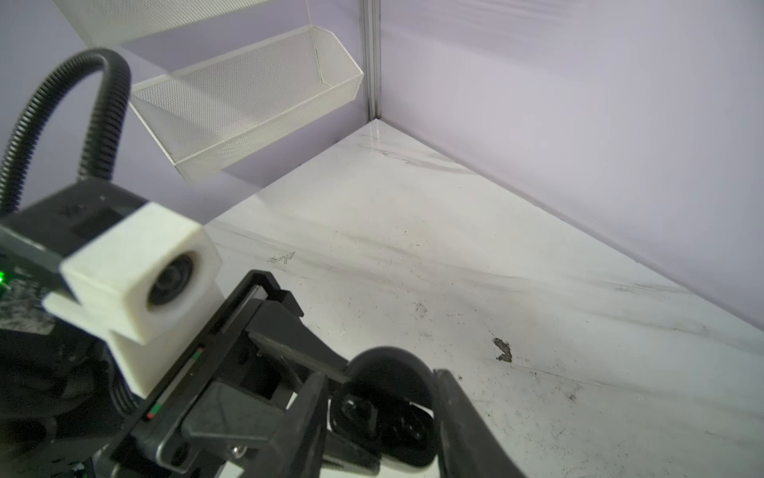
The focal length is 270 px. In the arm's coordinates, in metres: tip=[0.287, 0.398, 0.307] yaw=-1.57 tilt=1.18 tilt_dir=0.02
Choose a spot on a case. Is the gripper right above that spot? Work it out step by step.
Case: at (388, 417)
Going straight down, the gripper lands at: (380, 398)
Gap right in the image ≈ 0.003 m
Gap up in the image ≈ -0.005 m
Image right, in the arm's axes = (cos(yaw), sin(yaw)) = (cos(-1.57), sin(-1.57)) = (0.001, -1.000)
Image up, in the arm's axes = (-sin(yaw), cos(yaw)) = (1.000, 0.001)
Move = gap right · image right + gap up · image up = 0.003 · (0.001, -1.000) + (-0.005) · (1.000, 0.001) = (-0.005, -0.003) m
New position = tip + move = (0.287, 0.398) + (-0.005, -0.003) = (0.282, 0.395) m
Length of the move = √((-0.005)² + (-0.003)²) = 0.006 m
Lined up (within 0.02 m)? 0.006 < 0.02, so yes
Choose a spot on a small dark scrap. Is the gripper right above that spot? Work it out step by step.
Small dark scrap: at (503, 348)
Going straight down, the gripper lands at: (380, 398)
Gap right in the image ≈ 0.164 m
Gap up in the image ≈ 0.110 m
Image right, in the arm's axes = (cos(yaw), sin(yaw)) = (cos(-1.57), sin(-1.57)) = (0.001, -1.000)
Image up, in the arm's axes = (-sin(yaw), cos(yaw)) = (1.000, 0.001)
Move = gap right · image right + gap up · image up = 0.164 · (0.001, -1.000) + 0.110 · (1.000, 0.001) = (0.110, -0.164) m
New position = tip + move = (0.287, 0.398) + (0.110, -0.164) = (0.397, 0.234) m
Length of the move = √(0.110² + (-0.164)²) = 0.197 m
Lined up (within 0.02 m)? 0.197 ≥ 0.02, so no
